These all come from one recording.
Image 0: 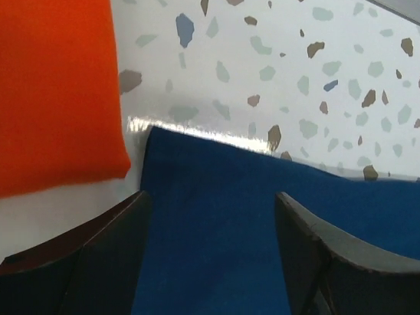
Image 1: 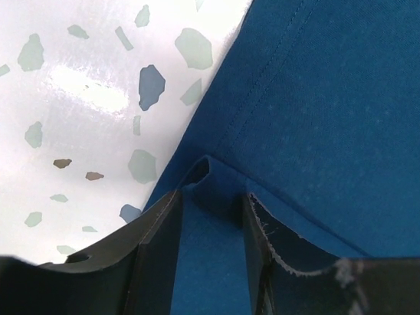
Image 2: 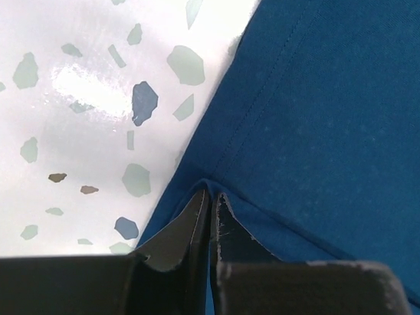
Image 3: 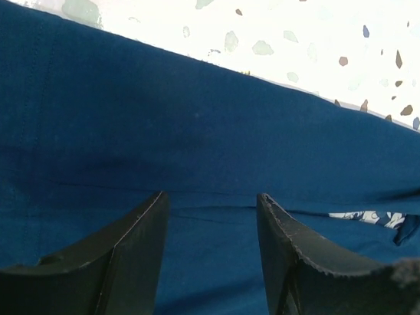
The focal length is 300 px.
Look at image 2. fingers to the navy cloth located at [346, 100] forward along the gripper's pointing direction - 1.6 inches
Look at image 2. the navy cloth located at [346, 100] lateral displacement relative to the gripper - right by 2.8 inches
